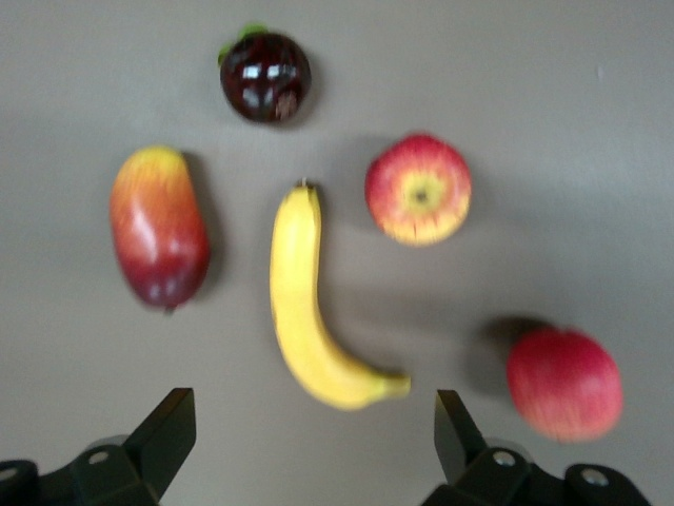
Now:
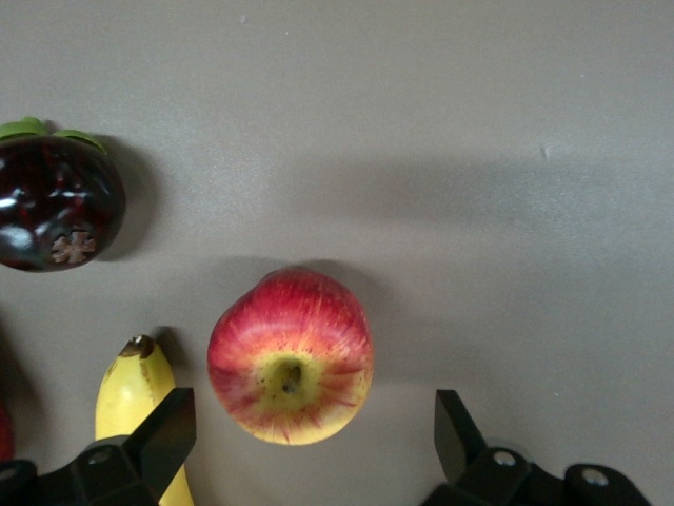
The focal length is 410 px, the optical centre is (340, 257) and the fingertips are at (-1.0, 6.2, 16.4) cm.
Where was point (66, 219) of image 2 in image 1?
[285, 86]
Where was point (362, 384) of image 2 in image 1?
[465, 203]
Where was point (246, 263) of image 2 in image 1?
[378, 139]
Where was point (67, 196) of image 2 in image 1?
[287, 71]
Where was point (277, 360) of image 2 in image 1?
[415, 180]
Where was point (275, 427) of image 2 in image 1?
[409, 222]
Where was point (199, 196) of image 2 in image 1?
[351, 89]
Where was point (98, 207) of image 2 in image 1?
[301, 82]
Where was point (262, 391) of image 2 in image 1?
[403, 200]
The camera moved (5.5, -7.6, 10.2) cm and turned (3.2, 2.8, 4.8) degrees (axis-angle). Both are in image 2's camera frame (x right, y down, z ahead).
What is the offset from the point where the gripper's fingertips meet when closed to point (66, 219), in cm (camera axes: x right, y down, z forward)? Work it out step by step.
Match in image 1: (285, 86)
Lens distortion: small
Corrected for the turn = (285, 86) rotated by (-3.2, -2.8, -4.8) degrees = (253, 117)
Shift in x = 253 - 66 = 187 px
Pixels from centre = 253 - 340 = -87 px
Depth = (focal length * move right - pixels from centre * move ahead) / shift = (410 * 5.5 - (-87) * 10.2) / 187 = (2255 - (-887.4)) / 187 = 3142.4 / 187 = 16.8 cm
Right of the camera ~ -11.4 cm
Down from the camera ~ -1.6 cm
Offset = (right, down, depth) - fingertips = (-11.4, -1.6, 16.8) - (-1.0, 6.2, 16.4) = (-10.4, -7.8, 0.4) cm
If I closed now, would that point be between the fingertips? no
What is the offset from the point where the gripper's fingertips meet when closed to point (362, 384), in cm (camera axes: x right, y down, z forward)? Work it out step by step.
Match in image 1: (465, 203)
Lens distortion: small
Corrected for the turn = (465, 203) rotated by (-3.2, -2.8, -4.8) degrees = (439, 217)
Shift in y = 217 - 384 = -167 px
Pixels from centre = 217 - 257 = -40 px
Depth = (focal length * move down - pixels from centre * move ahead) / shift = (410 * (-7.6) - (-40) * 10.2) / (-167) = (-3116 - (-408)) / (-167) = -2708 / (-167) = 16.2 cm
Right of the camera = (x - centre x) * depth / focal length = (362 - 340) * 16.2 / 410 = 0.9 cm
Down from the camera = (y - centre y) * depth / focal length = (384 - 257) * 16.2 / 410 = 5.0 cm
Offset = (right, down, depth) - fingertips = (0.9, 5.0, 16.2) - (-1.0, 6.2, 16.4) = (1.9, -1.2, -0.2) cm
If I closed now, would that point be between the fingertips? maybe
